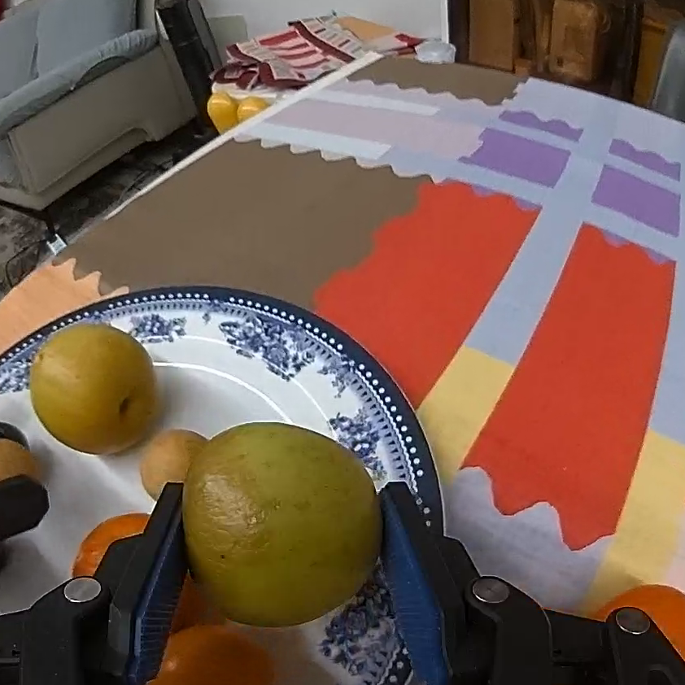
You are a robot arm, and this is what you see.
Q: If the small tan fruit at (166, 459) and the large yellow-green fruit at (279, 506) were packed in a box in reverse order from how the photo shows them, which side would the small tan fruit at (166, 459) be on, left or right?
A: right
Q: If depth keying removed only the more distant of the large yellow-green fruit at (279, 506) and the small tan fruit at (166, 459), would the small tan fruit at (166, 459) disappear from the picture?
A: yes
Q: If you rotated the image a half turn, which side of the large yellow-green fruit at (279, 506) would the small tan fruit at (166, 459) be on, left or right?
A: right
Q: Someone says the small tan fruit at (166, 459) is nearer to the camera than the large yellow-green fruit at (279, 506). Are they right?
A: no
